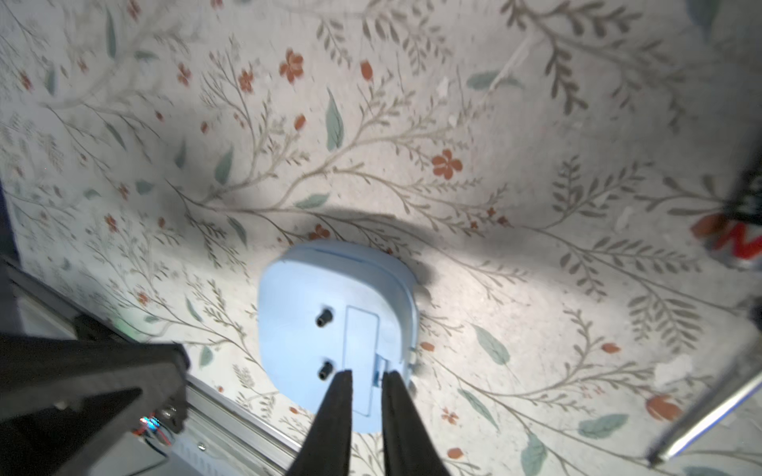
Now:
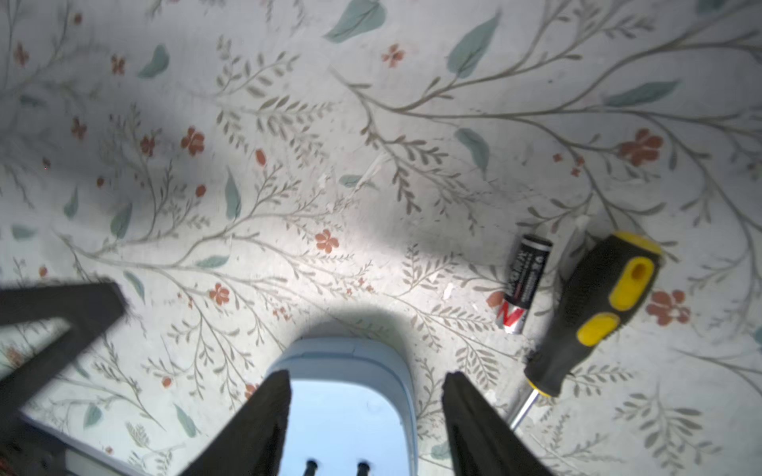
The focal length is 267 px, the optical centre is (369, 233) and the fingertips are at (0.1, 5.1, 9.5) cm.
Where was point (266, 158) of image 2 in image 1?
[373, 70]
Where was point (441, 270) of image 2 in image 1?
[614, 189]
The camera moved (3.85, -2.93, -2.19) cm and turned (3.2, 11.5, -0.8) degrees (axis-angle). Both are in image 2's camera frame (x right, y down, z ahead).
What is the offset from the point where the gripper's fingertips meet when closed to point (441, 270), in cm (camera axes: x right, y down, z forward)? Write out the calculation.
In image 1: (614, 189)
Lens distortion: small
With the camera's turn undone = (614, 189) rotated by (-3.2, -11.5, 0.8) degrees = (529, 212)
Shift in x = 529 - 441 = 88 px
Pixels from centre = 529 - 369 = 160 px
Depth = (focal length · move right - pixels from centre · move ahead) / shift = (267 · 3.85 - 160 · (-2.19)) / 88 = (1027.95 - (-350.4)) / 88 = 1378.35 / 88 = 15.7 cm
Right of the camera ≈ 4.2 cm
Down from the camera ≈ 2.0 cm
From the fingertips = (right, down, depth) - fingertips = (4.2, 2.0, 15.7) - (0.1, 5.1, 9.5) = (4.1, -3.1, 6.2) cm
Would the fingertips close on that exact spot? no
